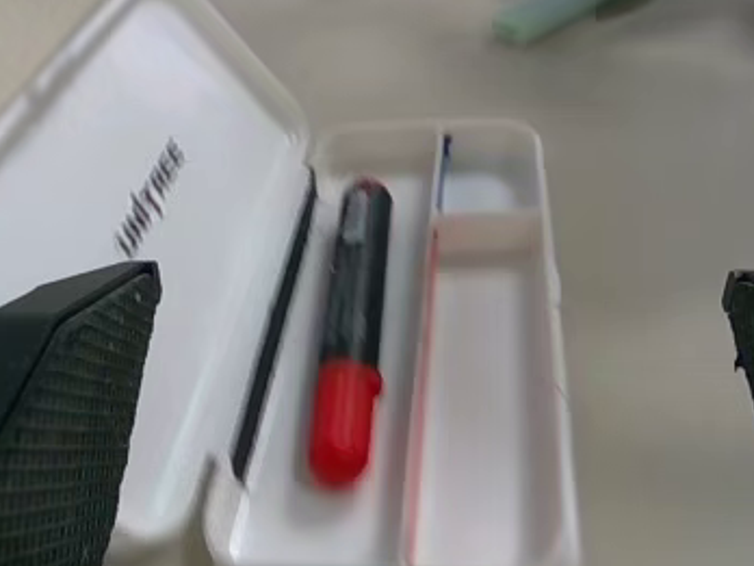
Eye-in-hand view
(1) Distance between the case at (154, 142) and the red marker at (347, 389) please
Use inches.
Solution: Approximately 3.4 inches
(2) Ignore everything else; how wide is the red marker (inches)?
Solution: Approximately 0.6 inches
